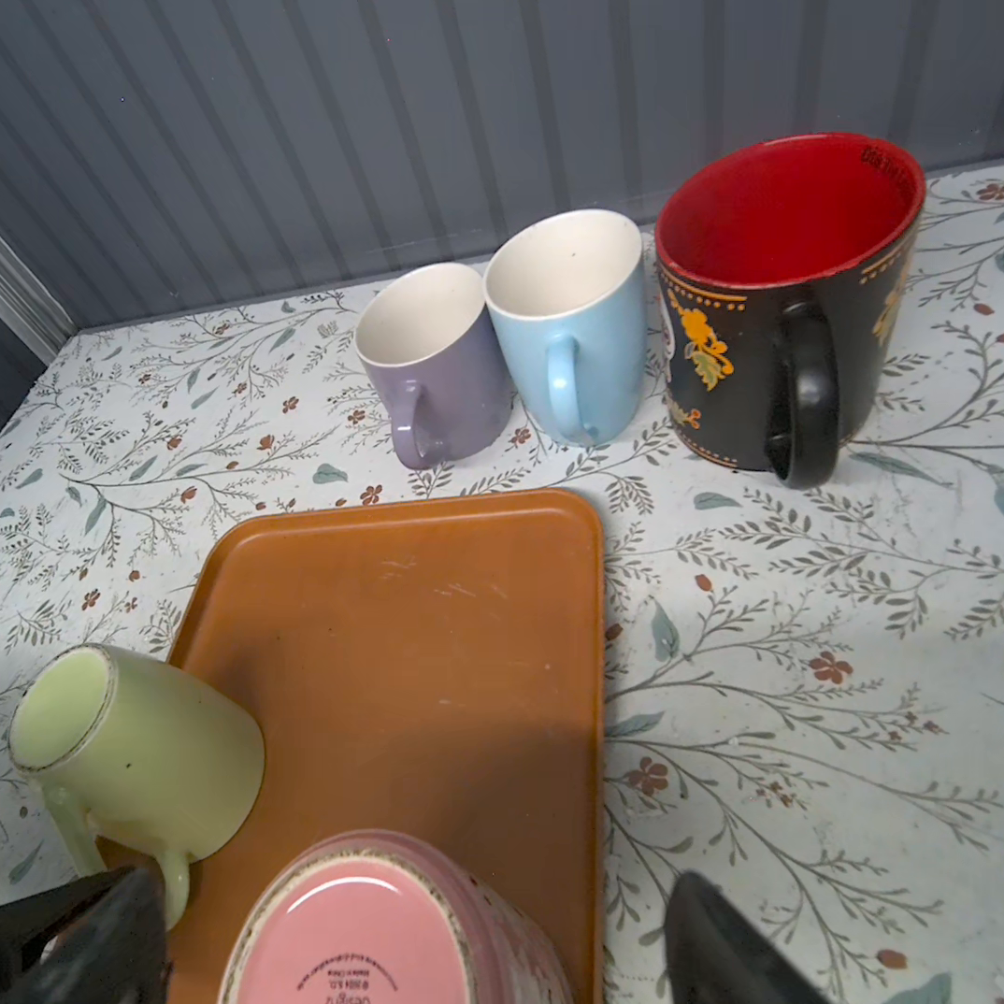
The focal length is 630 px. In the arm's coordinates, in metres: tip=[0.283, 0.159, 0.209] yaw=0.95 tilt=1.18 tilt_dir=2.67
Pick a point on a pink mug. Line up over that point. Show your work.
Pink mug: pixel (384, 993)
Going straight down, the gripper lands at: (560, 1000)
Gap right in the image ≈ -0.037 m
Gap up in the image ≈ -0.001 m
Image right, in the arm's axes = (cos(yaw), sin(yaw)) = (cos(0.95), sin(0.95)) = (0.582, 0.813)
Image up, in the arm's axes = (-sin(yaw), cos(yaw)) = (-0.813, 0.582)
Move = gap right * image right + gap up * image up = -0.037 * (0.582, 0.813) + (-0.001) * (-0.813, 0.582) = (-0.021, -0.031) m
Goal = tip + move = (0.283, 0.159) + (-0.021, -0.031) = (0.262, 0.128) m
Length of the move = sqrt((-0.021)^2 + (-0.031)^2) = 0.037 m
Lined up already (within 0.02 m)? 0.037 >= 0.02, so no
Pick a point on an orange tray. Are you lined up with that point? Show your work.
Orange tray: pixel (426, 600)
Going straight down, the gripper lands at: (560, 1000)
Gap right in the image ≈ -0.060 m
Gap up in the image ≈ 0.190 m
Image right, in the arm's axes = (cos(yaw), sin(yaw)) = (cos(0.95), sin(0.95)) = (0.582, 0.813)
Image up, in the arm's axes = (-sin(yaw), cos(yaw)) = (-0.813, 0.582)
Move = gap right * image right + gap up * image up = -0.060 * (0.582, 0.813) + 0.190 * (-0.813, 0.582) = (-0.189, 0.062) m
Goal = tip + move = (0.283, 0.159) + (-0.189, 0.062) = (0.094, 0.221) m
Length of the move = sqrt((-0.189)^2 + 0.062^2) = 0.199 m
Lined up (within 0.02 m)? 0.199 >= 0.02, so no
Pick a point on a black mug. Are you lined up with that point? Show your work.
Black mug: pixel (772, 301)
Going straight down, the gripper lands at: (560, 1000)
Gap right in the image ≈ 0.129 m
Gap up in the image ≈ 0.214 m
Image right, in the arm's axes = (cos(yaw), sin(yaw)) = (cos(0.95), sin(0.95)) = (0.582, 0.813)
Image up, in the arm's axes = (-sin(yaw), cos(yaw)) = (-0.813, 0.582)
Move = gap right * image right + gap up * image up = 0.129 * (0.582, 0.813) + 0.214 * (-0.813, 0.582) = (-0.099, 0.229) m
Goal = tip + move = (0.283, 0.159) + (-0.099, 0.229) = (0.184, 0.388) m
Length of the move = sqrt((-0.099)^2 + 0.229^2) = 0.249 m
Lined up (within 0.02 m)? 0.249 >= 0.02, so no
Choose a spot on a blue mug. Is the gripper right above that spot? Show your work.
Blue mug: pixel (571, 320)
Going straight down, the gripper lands at: (560, 1000)
Gap right in the image ≈ 0.052 m
Gap up in the image ≈ 0.251 m
Image right, in the arm's axes = (cos(yaw), sin(yaw)) = (cos(0.95), sin(0.95)) = (0.582, 0.813)
Image up, in the arm's axes = (-sin(yaw), cos(yaw)) = (-0.813, 0.582)
Move = gap right * image right + gap up * image up = 0.052 * (0.582, 0.813) + 0.251 * (-0.813, 0.582) = (-0.174, 0.188) m
Goal = tip + move = (0.283, 0.159) + (-0.174, 0.188) = (0.109, 0.347) m
Length of the move = sqrt((-0.174)^2 + 0.188^2) = 0.256 m
Lined up (within 0.02 m)? 0.256 >= 0.02, so no
